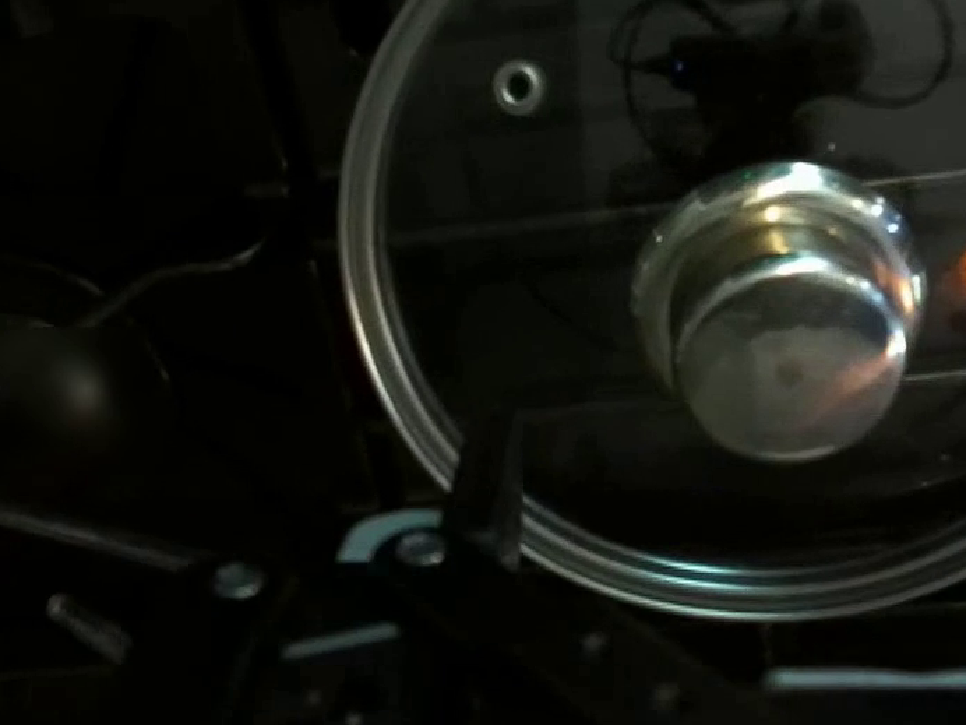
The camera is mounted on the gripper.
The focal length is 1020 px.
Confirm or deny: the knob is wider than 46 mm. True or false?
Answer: True.
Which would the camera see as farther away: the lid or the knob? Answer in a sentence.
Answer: Measured from the camera, the farther of the lid and the knob is the lid.
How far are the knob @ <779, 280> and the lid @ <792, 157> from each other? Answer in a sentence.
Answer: The Euclidean distance from the knob @ <779, 280> to the lid @ <792, 157> measures 47 mm.
